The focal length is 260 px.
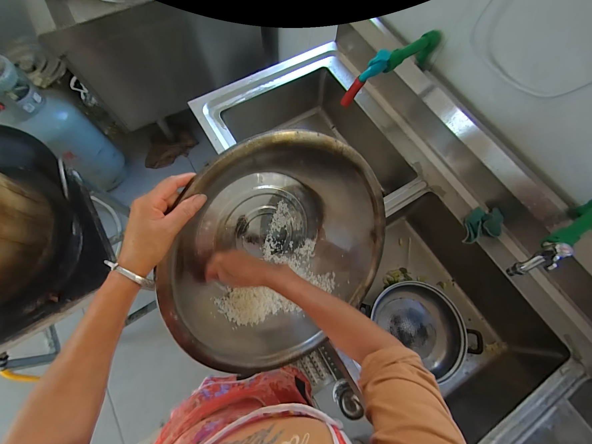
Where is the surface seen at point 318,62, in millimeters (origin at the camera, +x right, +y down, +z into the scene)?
(75, -520, 850)

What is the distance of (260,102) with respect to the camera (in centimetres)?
87.9

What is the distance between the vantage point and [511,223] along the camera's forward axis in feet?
2.129

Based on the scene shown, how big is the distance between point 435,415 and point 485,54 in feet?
2.221

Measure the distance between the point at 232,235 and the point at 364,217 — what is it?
0.883ft

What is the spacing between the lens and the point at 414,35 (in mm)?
697

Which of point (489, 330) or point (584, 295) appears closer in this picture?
point (584, 295)

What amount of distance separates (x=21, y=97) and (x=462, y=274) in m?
1.637

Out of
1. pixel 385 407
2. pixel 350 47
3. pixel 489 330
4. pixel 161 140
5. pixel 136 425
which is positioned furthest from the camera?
pixel 161 140

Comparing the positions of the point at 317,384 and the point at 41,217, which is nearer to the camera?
the point at 41,217

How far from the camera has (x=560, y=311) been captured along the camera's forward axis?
61.1cm

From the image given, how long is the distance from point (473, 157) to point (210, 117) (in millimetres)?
724

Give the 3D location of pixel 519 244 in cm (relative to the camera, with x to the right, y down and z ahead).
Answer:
(55.6, 5.5, 64.7)

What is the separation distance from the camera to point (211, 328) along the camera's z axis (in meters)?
0.434

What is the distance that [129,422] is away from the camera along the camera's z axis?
111.5 cm

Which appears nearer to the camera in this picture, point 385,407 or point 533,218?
point 385,407

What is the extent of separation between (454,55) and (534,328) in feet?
2.295

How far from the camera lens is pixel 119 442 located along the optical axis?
1081mm

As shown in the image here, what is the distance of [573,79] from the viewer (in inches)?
18.66

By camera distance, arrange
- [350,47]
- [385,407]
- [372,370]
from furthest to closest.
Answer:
[350,47] → [372,370] → [385,407]

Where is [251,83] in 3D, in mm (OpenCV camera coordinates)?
(-136, -423, 796)

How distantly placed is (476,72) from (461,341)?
0.682 m

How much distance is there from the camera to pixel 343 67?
85.1 centimetres
